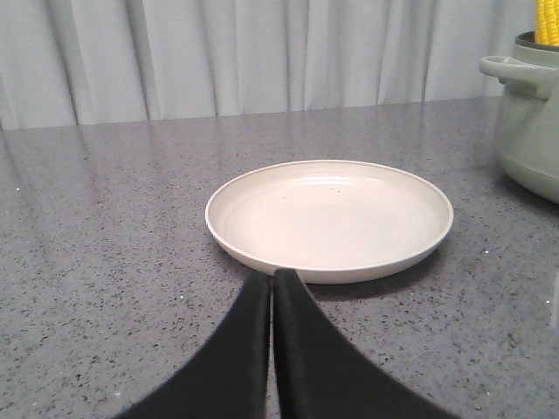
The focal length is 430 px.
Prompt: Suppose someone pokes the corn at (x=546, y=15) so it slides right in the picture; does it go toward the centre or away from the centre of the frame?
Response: away from the centre

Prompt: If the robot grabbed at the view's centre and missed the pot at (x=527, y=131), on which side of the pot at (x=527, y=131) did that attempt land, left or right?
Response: left

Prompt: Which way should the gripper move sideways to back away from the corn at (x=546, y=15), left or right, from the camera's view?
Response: left

